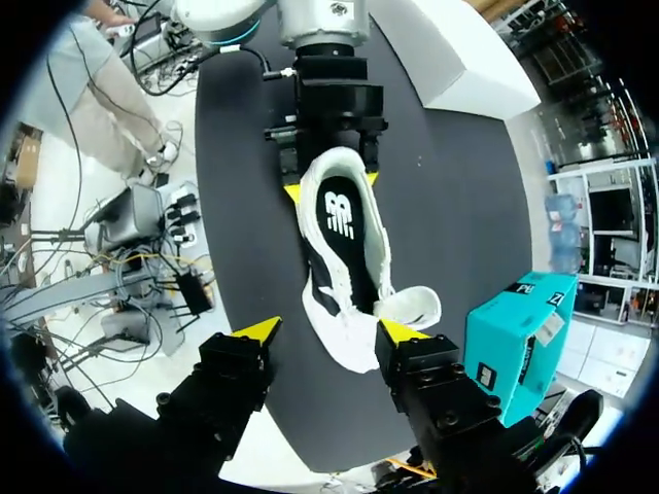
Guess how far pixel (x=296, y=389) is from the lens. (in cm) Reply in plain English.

It's about 30.4 cm away.

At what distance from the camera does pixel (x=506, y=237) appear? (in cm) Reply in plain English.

37.2 cm, roughly.

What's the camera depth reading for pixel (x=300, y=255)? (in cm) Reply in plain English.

Pixel (x=300, y=255) sits about 30.0 cm away.

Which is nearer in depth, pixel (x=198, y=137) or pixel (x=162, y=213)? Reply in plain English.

pixel (x=198, y=137)

